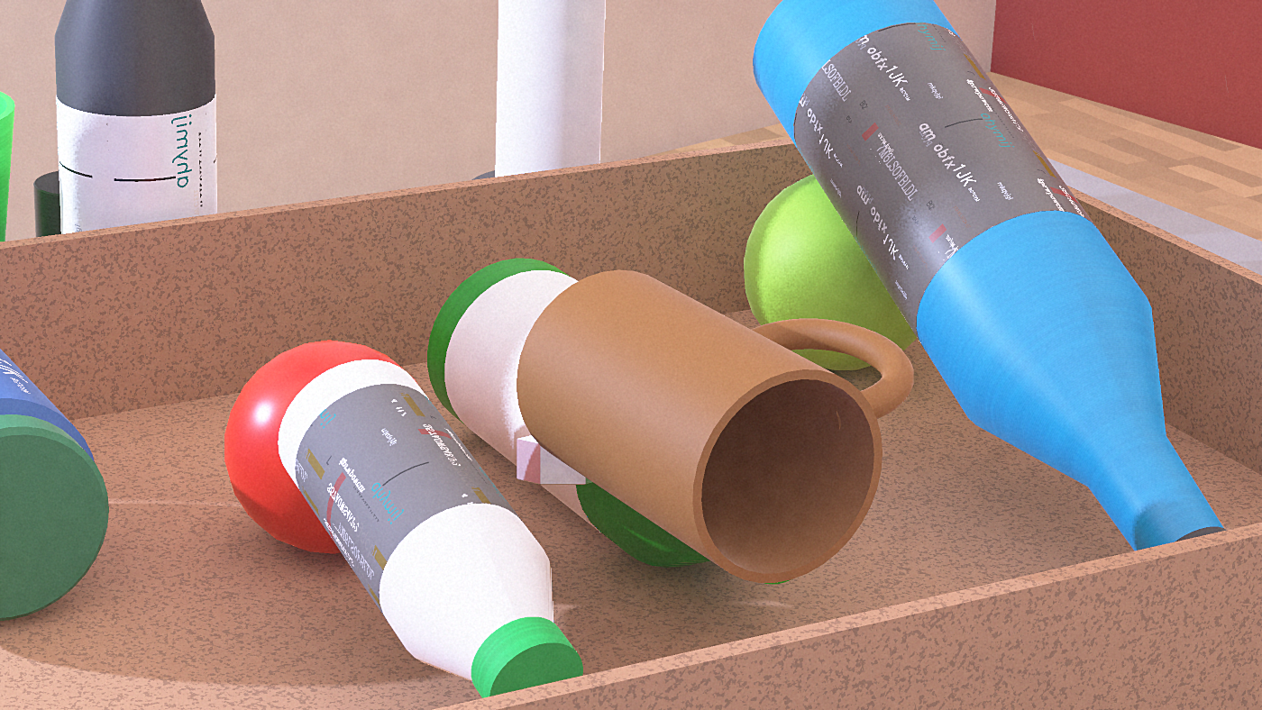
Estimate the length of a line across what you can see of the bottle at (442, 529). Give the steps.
Physical size ~ 5.0 cm
Opposite edges: (363, 584), (499, 492)
Size in pixels = sqrt((499 - 363)**2 + (584 - 492)**2) = 164 px
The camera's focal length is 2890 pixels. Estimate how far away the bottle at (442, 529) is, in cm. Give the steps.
Depth = focal length * physical size / size in pixels = 2890 * 5.0 / 164 = 88.1 cm
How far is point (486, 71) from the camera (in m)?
4.188
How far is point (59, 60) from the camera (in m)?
1.085
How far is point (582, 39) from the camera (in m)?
1.230
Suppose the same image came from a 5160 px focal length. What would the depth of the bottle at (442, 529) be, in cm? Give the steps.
Depth = focal length * physical size / size in pixels = 5160 * 5.0 / 164 = 157.3 cm
